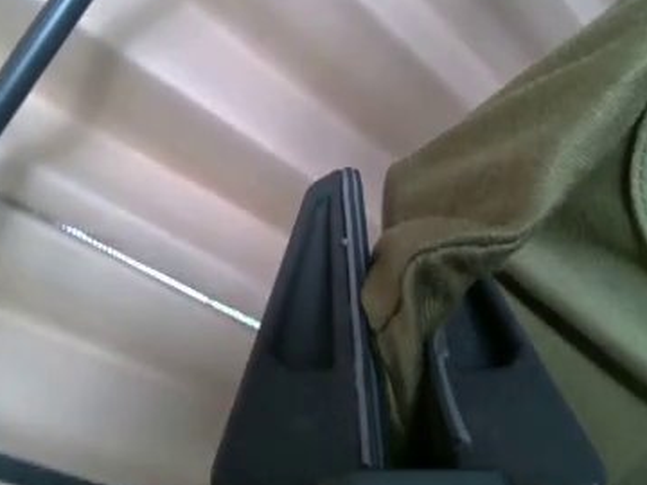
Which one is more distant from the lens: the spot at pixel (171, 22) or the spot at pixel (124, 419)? The spot at pixel (124, 419)
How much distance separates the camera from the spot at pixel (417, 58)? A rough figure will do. Around 729 mm
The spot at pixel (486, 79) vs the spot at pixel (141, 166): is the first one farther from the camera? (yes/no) Yes
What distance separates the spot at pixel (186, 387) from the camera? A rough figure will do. Around 771 mm
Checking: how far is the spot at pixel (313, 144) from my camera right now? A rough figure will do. Around 711 mm
